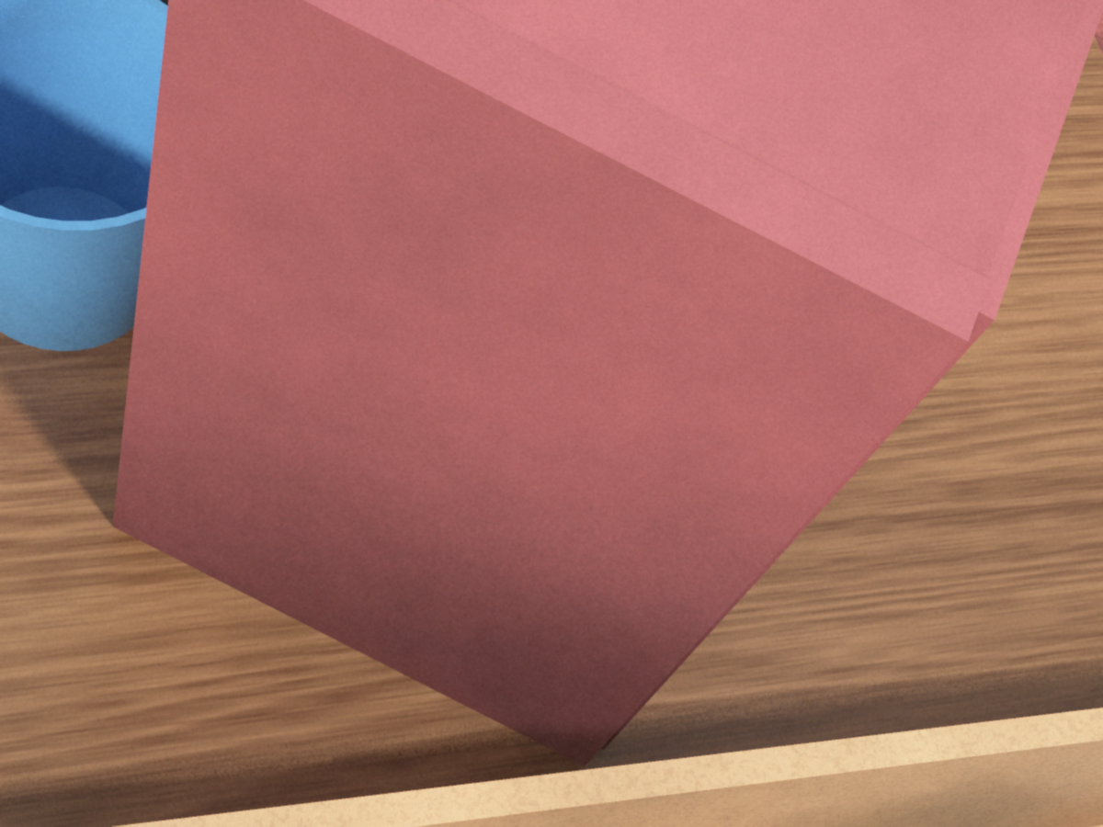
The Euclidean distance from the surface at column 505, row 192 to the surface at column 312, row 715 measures 24.9 centimetres.
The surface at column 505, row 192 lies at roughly 36.2 centimetres from the camera.
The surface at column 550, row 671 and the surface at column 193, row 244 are 17.5 centimetres apart.
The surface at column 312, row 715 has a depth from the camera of 56.1 centimetres.
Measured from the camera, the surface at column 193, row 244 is 42.3 centimetres away.
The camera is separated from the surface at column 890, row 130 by 36.2 centimetres.
